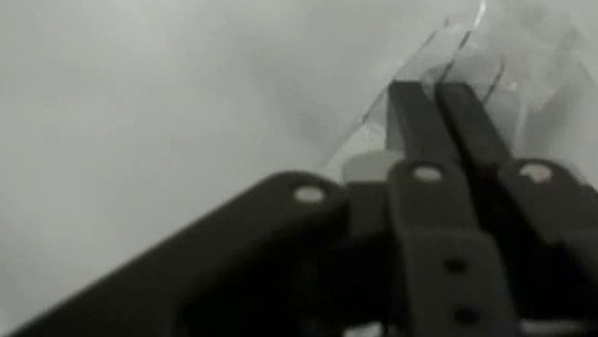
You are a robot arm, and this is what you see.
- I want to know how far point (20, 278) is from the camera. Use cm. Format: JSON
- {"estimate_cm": 20.8}
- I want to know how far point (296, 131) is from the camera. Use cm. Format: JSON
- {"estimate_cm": 19.9}
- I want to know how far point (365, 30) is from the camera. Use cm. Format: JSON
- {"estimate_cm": 19.2}
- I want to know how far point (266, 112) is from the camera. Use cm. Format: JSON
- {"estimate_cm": 19.7}
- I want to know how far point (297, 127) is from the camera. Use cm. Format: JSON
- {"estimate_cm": 19.8}
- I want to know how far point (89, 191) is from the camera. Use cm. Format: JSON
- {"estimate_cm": 20.2}
